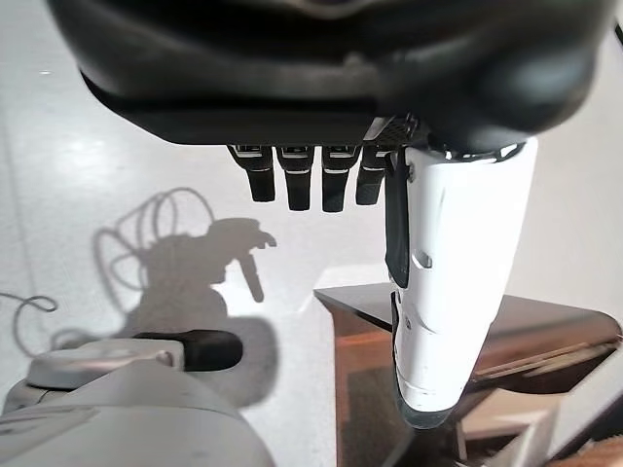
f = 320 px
pixel (602,265) distance from viewpoint: 34 inches
pixel (195,336) distance from viewpoint: 20 inches
pixel (366,339) distance from viewpoint: 24 inches
